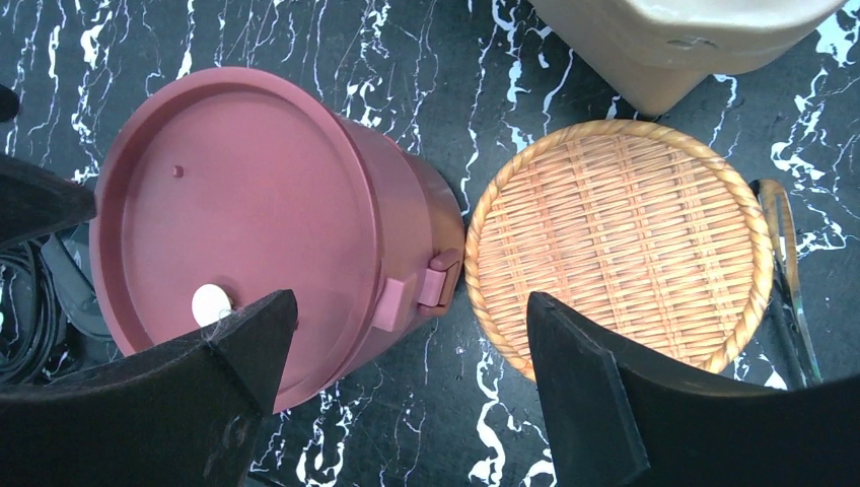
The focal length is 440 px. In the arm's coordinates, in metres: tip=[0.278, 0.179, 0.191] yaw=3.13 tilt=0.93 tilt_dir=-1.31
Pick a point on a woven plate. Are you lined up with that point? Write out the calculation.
Woven plate: at (619, 225)
Going straight down, the gripper lands at: (495, 275)
Gap right in the image ≈ 0.079 m
Gap up in the image ≈ 0.032 m
Image right, in the arm's axes = (cos(yaw), sin(yaw)) = (cos(3.13), sin(3.13)) = (-1.000, 0.012)
Image up, in the arm's axes = (-sin(yaw), cos(yaw)) = (-0.012, -1.000)
Move = gap right × image right + gap up × image up = 0.079 × (-1.000, 0.012) + 0.032 × (-0.012, -1.000) = (-0.079, -0.031) m
Target = tip + move = (0.278, 0.179) + (-0.079, -0.031) = (0.199, 0.148) m
Distance to move = √((-0.079)² + (-0.031)²) = 0.085 m
Lined up (within 0.02 m)? 0.085 ≥ 0.02, so no
